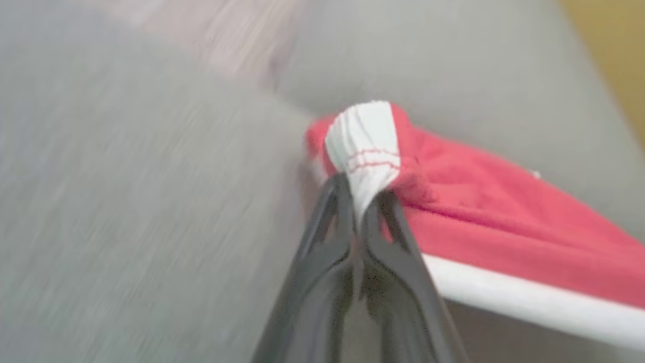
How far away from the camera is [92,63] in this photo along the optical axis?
22.2 centimetres

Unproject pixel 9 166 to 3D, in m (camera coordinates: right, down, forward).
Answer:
(-0.119, -0.006, 0.172)

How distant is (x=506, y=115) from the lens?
47.1 cm

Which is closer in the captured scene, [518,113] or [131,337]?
[131,337]

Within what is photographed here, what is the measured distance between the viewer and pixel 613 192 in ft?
1.65

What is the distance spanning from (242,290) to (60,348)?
2.51 inches

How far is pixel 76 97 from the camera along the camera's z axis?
206 millimetres

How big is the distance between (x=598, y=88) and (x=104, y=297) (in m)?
0.82

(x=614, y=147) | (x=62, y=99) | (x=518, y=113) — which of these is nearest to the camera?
(x=62, y=99)

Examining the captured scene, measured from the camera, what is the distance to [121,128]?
0.677ft

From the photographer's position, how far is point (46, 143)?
18.5 centimetres

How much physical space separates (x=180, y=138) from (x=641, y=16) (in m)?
1.06

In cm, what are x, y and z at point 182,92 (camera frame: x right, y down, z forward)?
(-7.5, -4.8, 23.9)

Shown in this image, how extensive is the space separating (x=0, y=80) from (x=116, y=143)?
0.181 feet

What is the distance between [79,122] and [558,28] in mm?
914

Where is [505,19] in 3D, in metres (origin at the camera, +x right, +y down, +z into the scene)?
(0.285, -0.253, 0.646)

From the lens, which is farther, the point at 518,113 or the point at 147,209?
the point at 518,113

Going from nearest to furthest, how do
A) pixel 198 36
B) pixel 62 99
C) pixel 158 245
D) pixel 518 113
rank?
pixel 158 245 < pixel 62 99 < pixel 518 113 < pixel 198 36

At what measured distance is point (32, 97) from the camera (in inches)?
7.68

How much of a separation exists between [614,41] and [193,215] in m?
1.06

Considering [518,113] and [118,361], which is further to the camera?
[518,113]

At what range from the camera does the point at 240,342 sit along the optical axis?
0.556 feet

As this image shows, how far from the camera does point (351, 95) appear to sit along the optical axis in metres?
0.43
